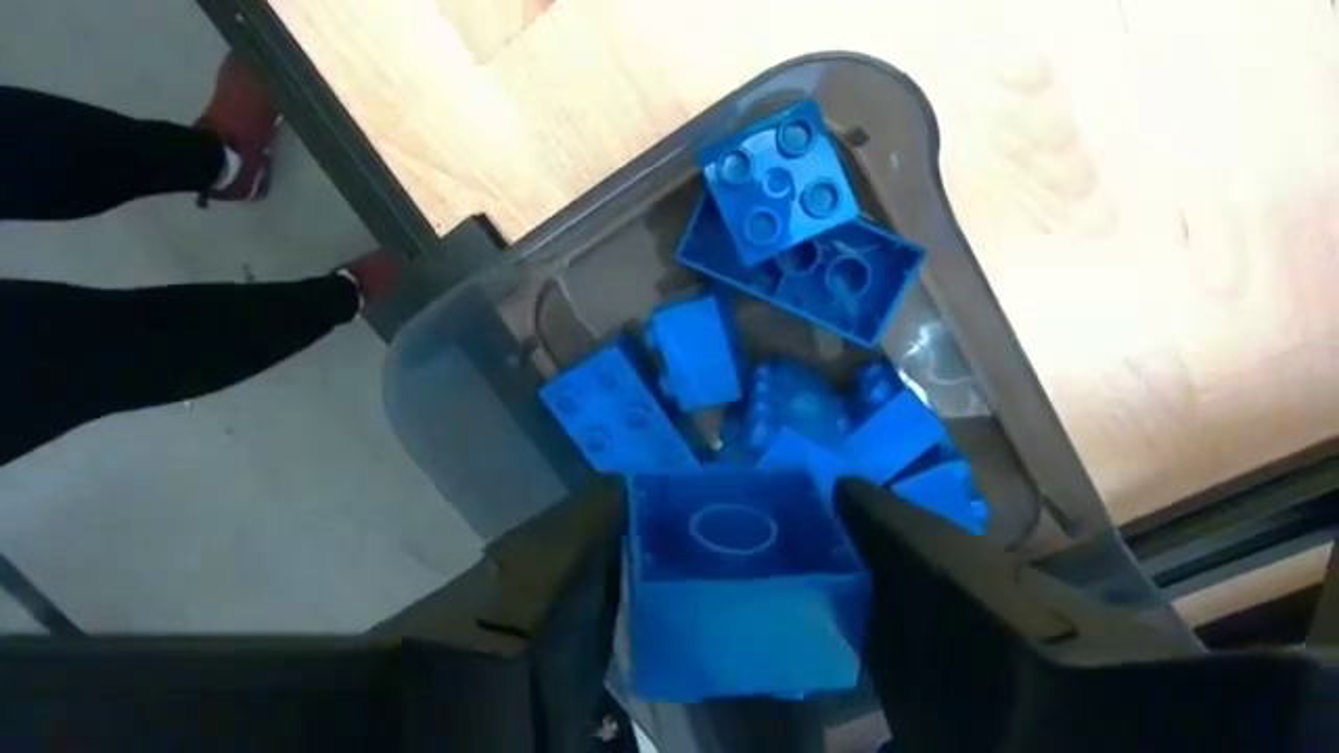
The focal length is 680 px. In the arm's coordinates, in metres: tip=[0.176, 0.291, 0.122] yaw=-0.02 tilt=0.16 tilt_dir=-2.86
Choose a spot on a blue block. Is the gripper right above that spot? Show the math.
Blue block: pixel (733, 576)
Going straight down, the gripper lands at: (739, 495)
Offset right in the image ≈ 0.001 m
Offset up in the image ≈ 0.003 m
Image right, in the arm's axes = (cos(yaw), sin(yaw)) = (cos(-0.02), sin(-0.02)) = (1.000, -0.020)
Image up, in the arm's axes = (-sin(yaw), cos(yaw)) = (0.020, 1.000)
Move = offset right × image right + offset up × image up = 0.001 × (1.000, -0.020) + 0.003 × (0.020, 1.000) = (0.001, 0.003) m
Goal = tip + move = (0.176, 0.291) + (0.001, 0.003) = (0.177, 0.294) m
Distance to move = √(0.001² + 0.003²) = 0.003 m
Lined up (within 0.02 m)? 0.003 < 0.02, so yes
